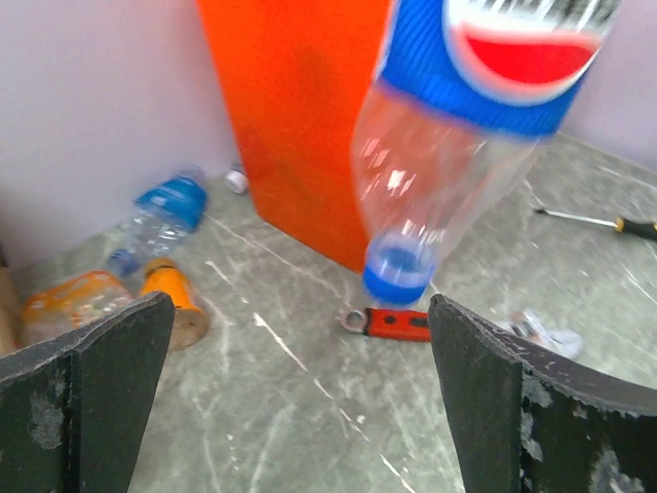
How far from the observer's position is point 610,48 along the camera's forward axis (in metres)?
0.69

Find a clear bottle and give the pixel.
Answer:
(442, 164)

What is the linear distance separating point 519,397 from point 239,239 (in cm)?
55.7

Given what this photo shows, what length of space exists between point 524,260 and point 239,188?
0.41 meters

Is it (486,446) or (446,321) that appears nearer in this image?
(486,446)

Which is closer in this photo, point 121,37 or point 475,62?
point 475,62

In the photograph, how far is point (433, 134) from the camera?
139mm

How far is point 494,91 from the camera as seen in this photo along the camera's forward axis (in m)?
0.12

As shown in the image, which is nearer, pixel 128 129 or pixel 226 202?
pixel 128 129

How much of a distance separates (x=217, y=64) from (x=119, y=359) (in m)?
0.44

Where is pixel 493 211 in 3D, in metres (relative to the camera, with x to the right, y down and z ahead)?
(0.233, -0.050, 0.634)

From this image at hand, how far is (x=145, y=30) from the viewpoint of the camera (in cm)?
54.5

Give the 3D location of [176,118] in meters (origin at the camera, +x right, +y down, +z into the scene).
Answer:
(-0.219, -0.184, 0.630)

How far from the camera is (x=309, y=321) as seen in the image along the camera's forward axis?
51.6 centimetres

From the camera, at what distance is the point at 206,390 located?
18.15 inches

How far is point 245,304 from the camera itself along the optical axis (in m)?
0.54

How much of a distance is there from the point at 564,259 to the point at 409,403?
286 mm

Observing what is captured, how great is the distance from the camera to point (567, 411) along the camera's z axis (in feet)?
0.22

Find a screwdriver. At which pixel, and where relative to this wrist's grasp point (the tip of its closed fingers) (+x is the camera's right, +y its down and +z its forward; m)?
(643, 228), offset (0.413, -0.042, 0.425)
